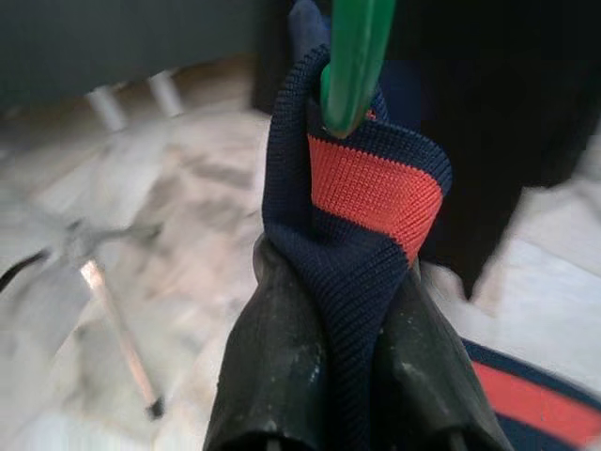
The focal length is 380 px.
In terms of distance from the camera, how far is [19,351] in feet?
2.714

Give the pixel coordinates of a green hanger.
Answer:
(355, 60)

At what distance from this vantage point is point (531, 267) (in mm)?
825

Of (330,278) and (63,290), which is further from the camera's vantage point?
(63,290)

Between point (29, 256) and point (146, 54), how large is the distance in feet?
1.978

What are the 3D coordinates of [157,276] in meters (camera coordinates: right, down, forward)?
(-0.350, 0.119, 0.884)

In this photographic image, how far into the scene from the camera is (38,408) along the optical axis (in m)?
0.767

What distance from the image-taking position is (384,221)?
0.067 m

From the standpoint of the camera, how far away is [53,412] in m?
0.758

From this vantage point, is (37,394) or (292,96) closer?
(292,96)

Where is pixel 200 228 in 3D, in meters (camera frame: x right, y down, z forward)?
(-0.265, 0.006, 0.949)

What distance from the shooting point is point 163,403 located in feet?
2.400

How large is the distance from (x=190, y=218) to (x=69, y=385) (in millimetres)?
451

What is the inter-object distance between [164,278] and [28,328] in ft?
1.077

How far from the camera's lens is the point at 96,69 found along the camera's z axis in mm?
952

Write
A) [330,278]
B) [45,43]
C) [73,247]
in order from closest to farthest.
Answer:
[330,278]
[73,247]
[45,43]

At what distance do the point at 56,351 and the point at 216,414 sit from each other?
96.3 centimetres

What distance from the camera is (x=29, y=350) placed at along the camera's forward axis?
82.5 centimetres
